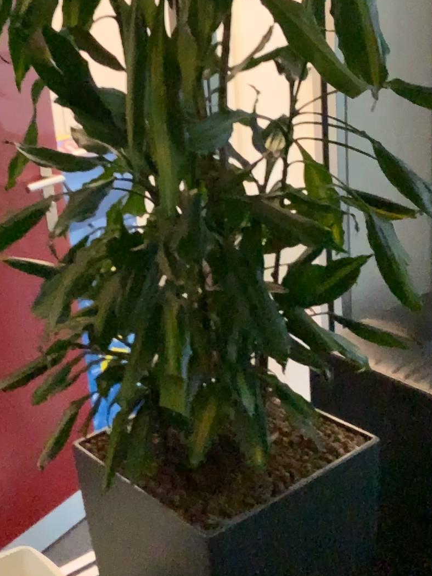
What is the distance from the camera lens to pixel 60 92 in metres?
1.25

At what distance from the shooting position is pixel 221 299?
1.19 meters

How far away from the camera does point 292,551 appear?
1456 mm

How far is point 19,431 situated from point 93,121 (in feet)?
4.45

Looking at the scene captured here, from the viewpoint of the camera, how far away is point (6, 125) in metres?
2.24

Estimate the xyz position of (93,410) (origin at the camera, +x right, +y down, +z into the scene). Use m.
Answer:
(-0.20, 0.20, 1.45)

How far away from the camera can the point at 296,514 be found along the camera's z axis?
1.45 metres

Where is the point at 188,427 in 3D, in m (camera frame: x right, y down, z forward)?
(-0.04, 0.21, 1.36)

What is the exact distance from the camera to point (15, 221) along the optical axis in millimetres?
1111

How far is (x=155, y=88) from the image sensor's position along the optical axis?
105 centimetres

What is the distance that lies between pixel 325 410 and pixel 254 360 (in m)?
0.66

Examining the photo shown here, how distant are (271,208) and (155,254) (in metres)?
0.21

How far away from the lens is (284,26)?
1.12 meters

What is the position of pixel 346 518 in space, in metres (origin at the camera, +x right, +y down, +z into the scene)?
(0.22, 0.40, 1.55)

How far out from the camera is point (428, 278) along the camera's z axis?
8.70ft
